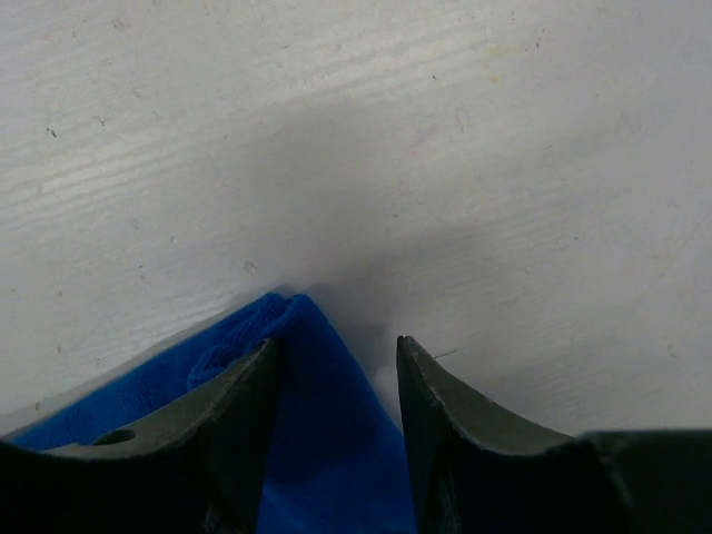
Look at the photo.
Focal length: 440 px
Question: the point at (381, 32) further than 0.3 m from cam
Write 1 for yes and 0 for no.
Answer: 0

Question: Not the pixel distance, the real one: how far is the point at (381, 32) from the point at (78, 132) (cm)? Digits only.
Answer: 10.2

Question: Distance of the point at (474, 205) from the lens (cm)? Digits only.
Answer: 15.6

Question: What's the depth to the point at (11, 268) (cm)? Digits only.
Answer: 14.9

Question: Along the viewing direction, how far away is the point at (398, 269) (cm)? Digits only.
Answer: 16.1

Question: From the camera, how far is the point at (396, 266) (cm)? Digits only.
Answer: 16.0

